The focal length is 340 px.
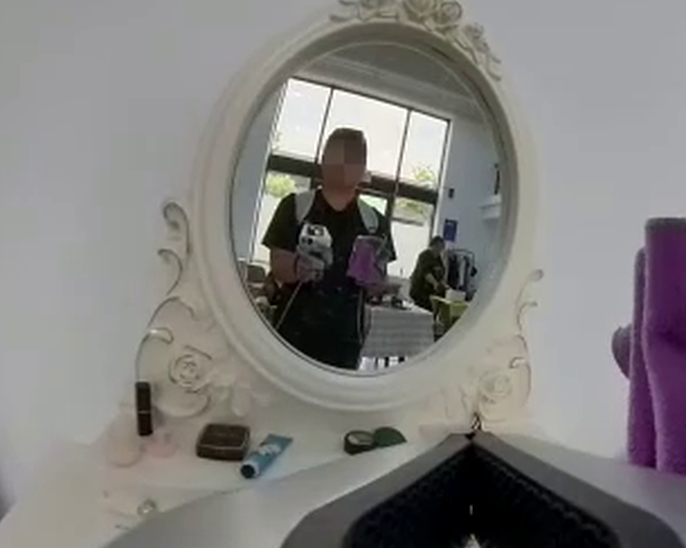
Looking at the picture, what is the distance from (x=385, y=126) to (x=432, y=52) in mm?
167

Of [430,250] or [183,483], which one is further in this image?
[430,250]

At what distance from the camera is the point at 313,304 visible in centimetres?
53.4

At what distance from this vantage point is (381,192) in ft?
1.76

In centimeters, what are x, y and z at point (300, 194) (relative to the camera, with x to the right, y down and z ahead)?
(-6.6, -11.8, 52.1)

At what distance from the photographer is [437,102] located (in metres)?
0.53

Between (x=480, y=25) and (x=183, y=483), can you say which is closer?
(x=183, y=483)

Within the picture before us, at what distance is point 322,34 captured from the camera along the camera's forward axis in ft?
1.56

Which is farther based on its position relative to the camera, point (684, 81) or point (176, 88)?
point (684, 81)

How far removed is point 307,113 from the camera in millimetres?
507

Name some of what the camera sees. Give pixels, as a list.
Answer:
- mirror (363, 252)

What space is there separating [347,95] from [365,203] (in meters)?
0.17

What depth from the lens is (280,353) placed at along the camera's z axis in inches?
20.39

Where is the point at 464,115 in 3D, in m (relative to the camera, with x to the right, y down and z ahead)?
(0.197, -0.283, 0.536)

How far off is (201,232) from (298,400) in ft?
0.91

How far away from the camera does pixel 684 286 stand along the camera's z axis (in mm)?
86

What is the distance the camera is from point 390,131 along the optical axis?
52.9 centimetres

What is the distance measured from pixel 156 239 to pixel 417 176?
400 millimetres
